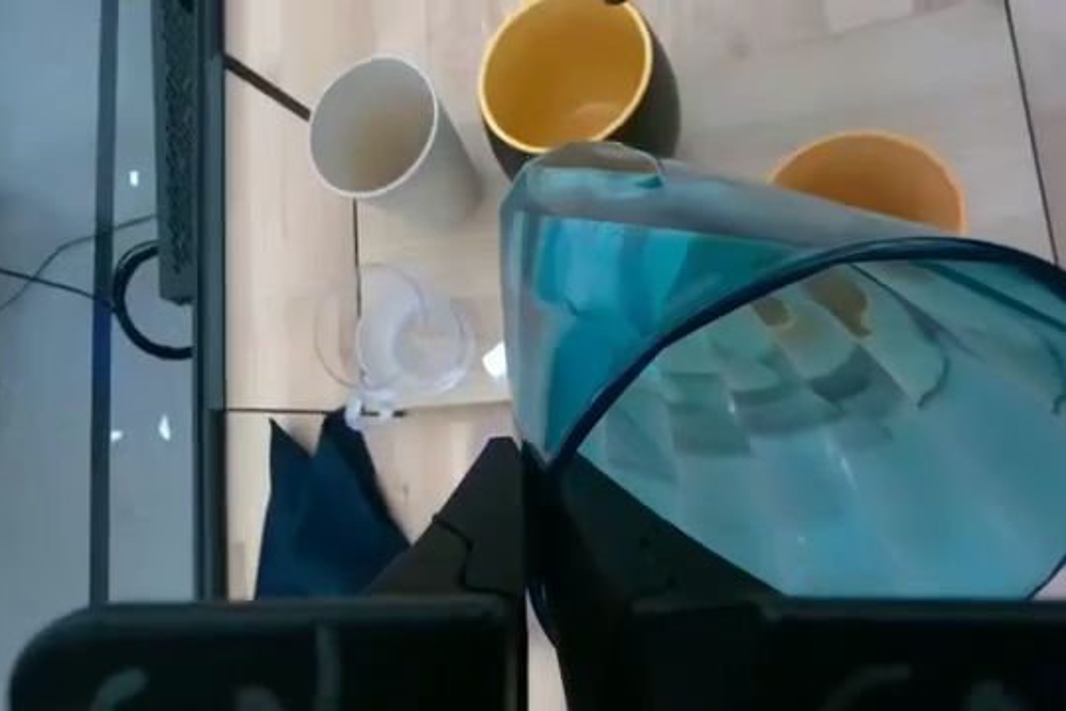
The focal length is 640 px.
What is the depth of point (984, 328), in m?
0.120
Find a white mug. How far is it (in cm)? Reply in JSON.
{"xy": [419, 176], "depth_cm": 35.0}
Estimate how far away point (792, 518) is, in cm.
13.4
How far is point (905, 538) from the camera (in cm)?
12.7
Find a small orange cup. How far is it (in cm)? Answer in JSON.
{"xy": [863, 168], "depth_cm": 28.4}
